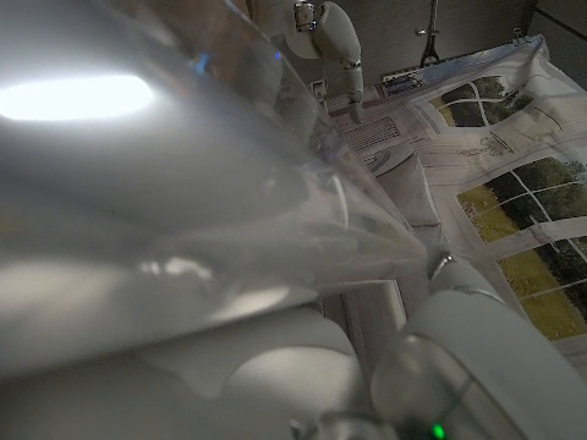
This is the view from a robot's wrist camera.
closer: the spot at pixel (x=582, y=187) or the spot at pixel (x=530, y=111): spot at pixel (x=582, y=187)
closer: the spot at pixel (x=437, y=113) or the spot at pixel (x=568, y=139): spot at pixel (x=568, y=139)
closer: the spot at pixel (x=472, y=225) or the spot at pixel (x=548, y=267): spot at pixel (x=548, y=267)
the spot at pixel (x=564, y=260) camera depth (mm): 491
